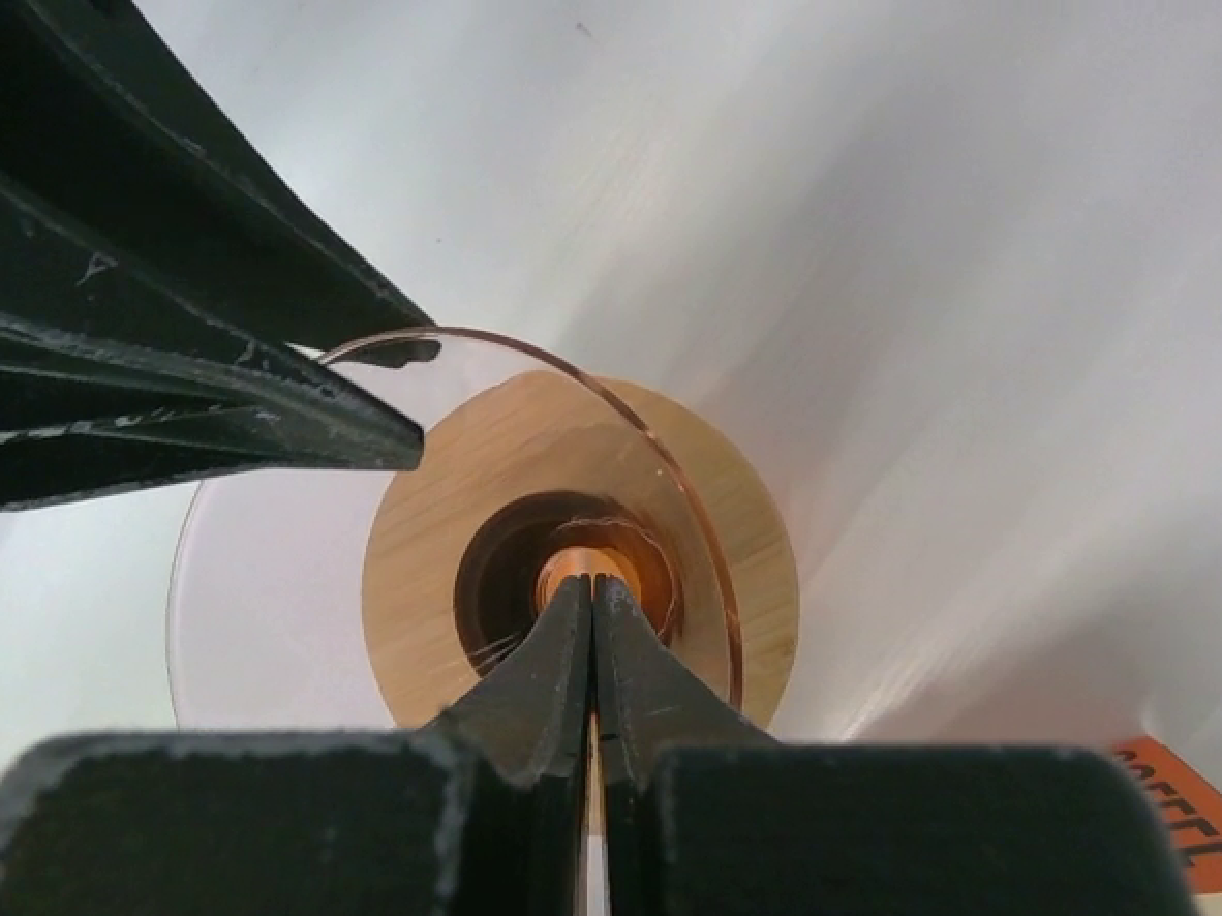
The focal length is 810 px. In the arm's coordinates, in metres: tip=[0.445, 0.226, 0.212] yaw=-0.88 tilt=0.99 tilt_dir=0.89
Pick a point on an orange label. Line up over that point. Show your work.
Orange label: pixel (1208, 828)
Where the gripper would land: (661, 583)
Offset right in the image ≈ 0.131 m
Offset up in the image ≈ -0.063 m
Image right, in the arm's axes = (cos(yaw), sin(yaw)) = (cos(-0.88), sin(-0.88)) = (0.637, -0.771)
Image up, in the arm's axes = (-sin(yaw), cos(yaw)) = (0.771, 0.637)
Move = offset right * image right + offset up * image up = 0.131 * (0.637, -0.771) + (-0.063) * (0.771, 0.637) = (0.035, -0.141) m
Target = tip + move = (0.445, 0.226) + (0.035, -0.141) = (0.480, 0.085) m
Length of the move = sqrt(0.035^2 + (-0.141)^2) = 0.145 m
Lined up already (within 0.02 m)? 0.145 >= 0.02, so no
